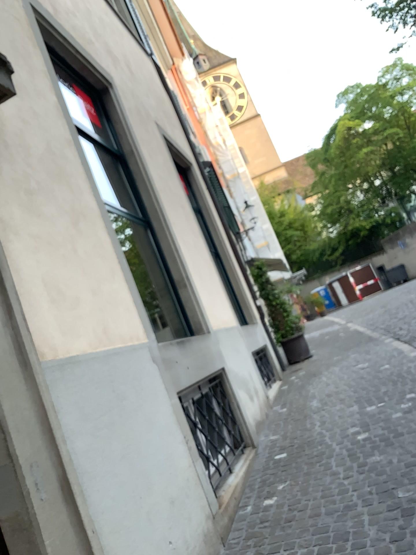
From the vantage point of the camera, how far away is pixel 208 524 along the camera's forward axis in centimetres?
301

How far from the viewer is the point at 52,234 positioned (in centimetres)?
270

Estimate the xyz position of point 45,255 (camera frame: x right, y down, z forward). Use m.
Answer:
(-0.88, -0.11, 2.54)

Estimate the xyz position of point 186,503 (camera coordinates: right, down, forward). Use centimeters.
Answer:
(-14, 138, 285)

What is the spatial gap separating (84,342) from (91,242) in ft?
2.80

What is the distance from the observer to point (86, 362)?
2471mm

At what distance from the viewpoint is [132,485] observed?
7.83 ft

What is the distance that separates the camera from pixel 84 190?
3.38m

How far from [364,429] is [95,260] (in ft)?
8.84

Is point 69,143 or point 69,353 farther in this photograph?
point 69,143

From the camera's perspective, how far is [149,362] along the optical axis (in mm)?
3184

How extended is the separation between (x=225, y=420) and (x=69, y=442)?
2556 millimetres

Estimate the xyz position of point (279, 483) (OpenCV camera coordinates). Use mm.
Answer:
(549, 1610, 3646)

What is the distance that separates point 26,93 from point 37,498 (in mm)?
2598

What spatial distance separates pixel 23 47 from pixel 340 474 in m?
3.92

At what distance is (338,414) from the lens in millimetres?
4711

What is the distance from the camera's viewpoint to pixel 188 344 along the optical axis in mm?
4250

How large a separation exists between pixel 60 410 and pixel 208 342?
2.62 m

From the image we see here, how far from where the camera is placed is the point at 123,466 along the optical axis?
2.38 m
